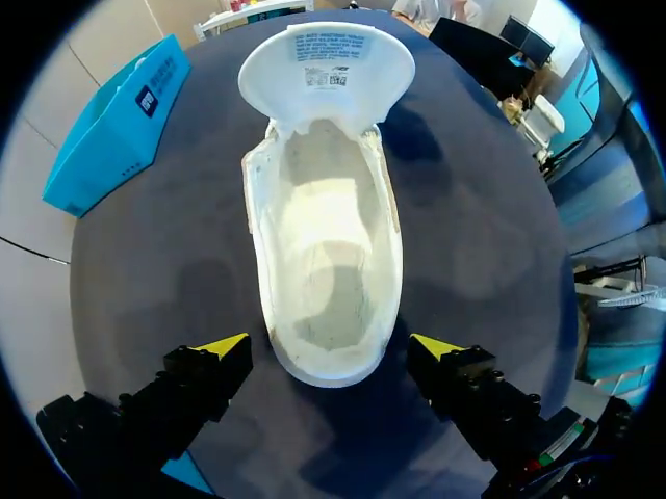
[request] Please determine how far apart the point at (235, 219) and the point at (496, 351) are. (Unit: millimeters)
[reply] 331 mm
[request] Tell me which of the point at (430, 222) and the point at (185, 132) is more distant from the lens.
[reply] the point at (185, 132)
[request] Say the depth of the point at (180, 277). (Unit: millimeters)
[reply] 207 mm
